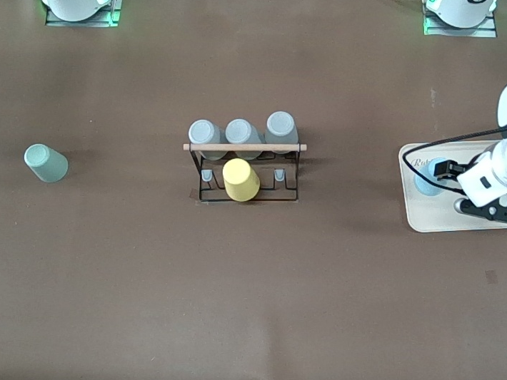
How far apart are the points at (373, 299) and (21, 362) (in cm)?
77.1
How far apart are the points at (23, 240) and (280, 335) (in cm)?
62.6
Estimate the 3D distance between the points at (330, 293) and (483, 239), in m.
0.38
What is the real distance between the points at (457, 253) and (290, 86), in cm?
57.3
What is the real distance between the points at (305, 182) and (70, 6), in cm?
77.3
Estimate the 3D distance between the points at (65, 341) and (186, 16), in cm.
87.3
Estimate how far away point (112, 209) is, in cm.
110.1
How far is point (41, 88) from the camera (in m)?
1.21
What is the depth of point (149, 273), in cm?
105.1
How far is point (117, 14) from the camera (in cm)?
128.0
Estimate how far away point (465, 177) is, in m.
0.79
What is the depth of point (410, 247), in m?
1.07
